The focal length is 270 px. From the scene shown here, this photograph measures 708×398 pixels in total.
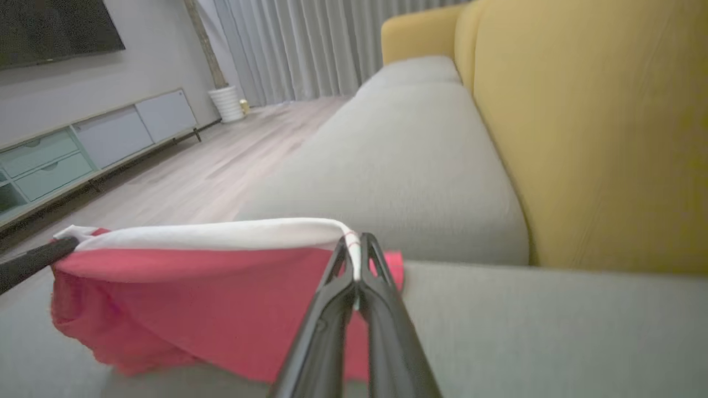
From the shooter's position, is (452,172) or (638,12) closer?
(638,12)

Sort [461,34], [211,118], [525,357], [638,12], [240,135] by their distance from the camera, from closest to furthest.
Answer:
[525,357] < [638,12] < [461,34] < [240,135] < [211,118]

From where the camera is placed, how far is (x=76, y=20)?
72.93 inches

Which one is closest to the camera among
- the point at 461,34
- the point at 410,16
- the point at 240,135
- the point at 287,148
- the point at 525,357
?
the point at 525,357

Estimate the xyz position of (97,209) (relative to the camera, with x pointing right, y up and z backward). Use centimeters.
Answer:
(-163.3, 7.6, -167.4)

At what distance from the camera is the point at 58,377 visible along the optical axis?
25.3 centimetres

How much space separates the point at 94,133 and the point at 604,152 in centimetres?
260.7

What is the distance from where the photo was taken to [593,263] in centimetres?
35.1

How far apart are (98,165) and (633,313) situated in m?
2.622

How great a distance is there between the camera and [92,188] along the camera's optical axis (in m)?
2.029

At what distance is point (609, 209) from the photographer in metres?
0.310

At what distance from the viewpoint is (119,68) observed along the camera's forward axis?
7.279 ft

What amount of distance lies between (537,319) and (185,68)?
365.6cm

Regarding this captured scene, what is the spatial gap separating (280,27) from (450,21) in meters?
2.122

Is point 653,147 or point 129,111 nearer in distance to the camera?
point 653,147

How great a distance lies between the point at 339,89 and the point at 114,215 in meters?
2.829

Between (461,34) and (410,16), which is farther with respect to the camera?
(410,16)

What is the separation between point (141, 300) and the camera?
0.207m

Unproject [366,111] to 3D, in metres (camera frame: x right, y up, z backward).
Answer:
(0.044, 0.387, -0.957)

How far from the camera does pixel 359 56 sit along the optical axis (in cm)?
323.4

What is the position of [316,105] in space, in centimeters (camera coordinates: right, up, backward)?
(-45.3, 137.4, -321.6)

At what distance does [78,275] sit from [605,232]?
1.725 feet

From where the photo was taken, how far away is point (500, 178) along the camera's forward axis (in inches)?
20.00
